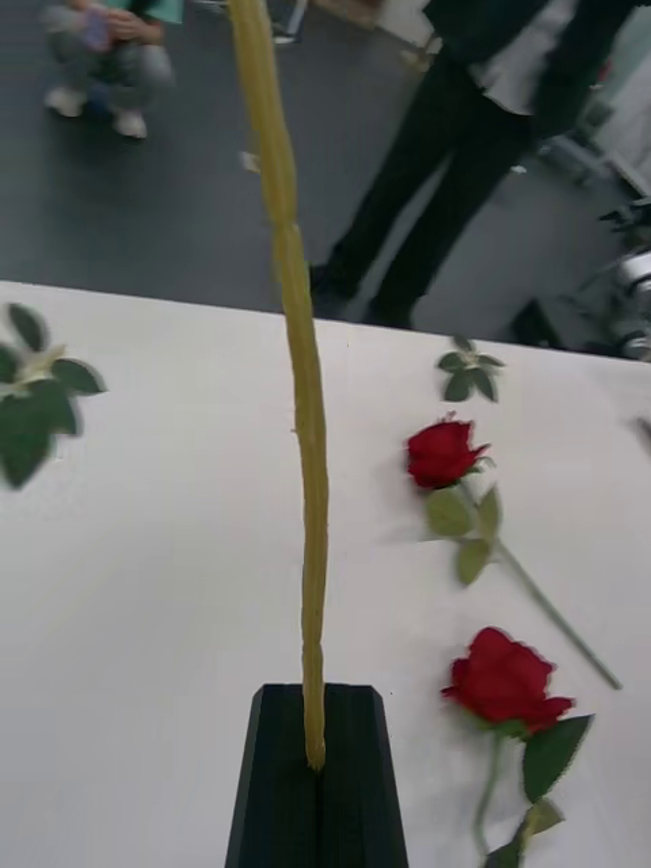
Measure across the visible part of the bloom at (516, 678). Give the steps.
True size ~ 6.4 cm
Opposite edges: (488, 723), (533, 651)
Apparent size = sqrt((533 - 488)**2 + (723 - 651)**2) = 85 px
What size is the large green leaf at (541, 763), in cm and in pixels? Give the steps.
True size ~ 5.8 cm
Opposite edges: (524, 792), (571, 717)
Apparent size = sqrt((571 - 524)**2 + (792 - 717)**2) = 89 px
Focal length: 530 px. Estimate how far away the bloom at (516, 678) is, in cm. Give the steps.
Distance = focal length * true size / apparent size = 530 * 6.4 / 85 = 39.9 cm
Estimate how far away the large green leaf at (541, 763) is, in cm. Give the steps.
Distance = focal length * true size / apparent size = 530 * 5.8 / 89 = 34.5 cm
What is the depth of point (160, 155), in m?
2.13
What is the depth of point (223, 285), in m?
1.83
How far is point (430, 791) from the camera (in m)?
0.37
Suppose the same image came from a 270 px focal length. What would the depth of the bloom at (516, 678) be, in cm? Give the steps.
Distance = focal length * true size / apparent size = 270 * 6.4 / 85 = 20.3 cm
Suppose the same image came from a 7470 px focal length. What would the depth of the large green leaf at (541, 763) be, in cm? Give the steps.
Distance = focal length * true size / apparent size = 7470 * 5.8 / 89 = 486.8 cm
